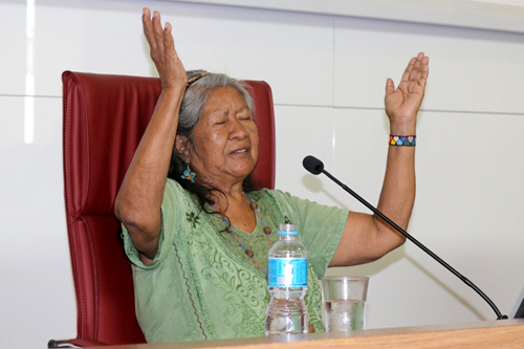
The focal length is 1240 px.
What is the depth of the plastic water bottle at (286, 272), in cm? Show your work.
Edge pixels: (286, 223), (286, 334)
Actual span ~ 22.0 cm
Apparent span = 334 - 223 = 111 px
Depth = focal length * actual span / apparent span = 1240 * 22.0 / 111 = 245.8 cm
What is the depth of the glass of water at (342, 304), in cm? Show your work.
Edge pixels: (345, 276), (345, 331)
Actual span ~ 10.3 cm
Apparent span = 331 - 276 = 55 px
Depth = focal length * actual span / apparent span = 1240 * 10.3 / 55 = 232.2 cm
